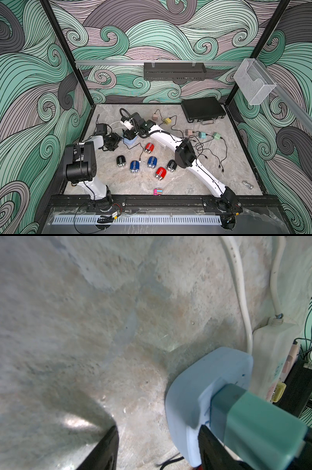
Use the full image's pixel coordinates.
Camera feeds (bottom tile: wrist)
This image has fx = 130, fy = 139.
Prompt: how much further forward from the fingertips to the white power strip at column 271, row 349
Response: 8.6 centimetres

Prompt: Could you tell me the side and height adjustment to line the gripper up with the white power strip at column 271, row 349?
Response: 14.1 centimetres to the right, 2.1 centimetres up

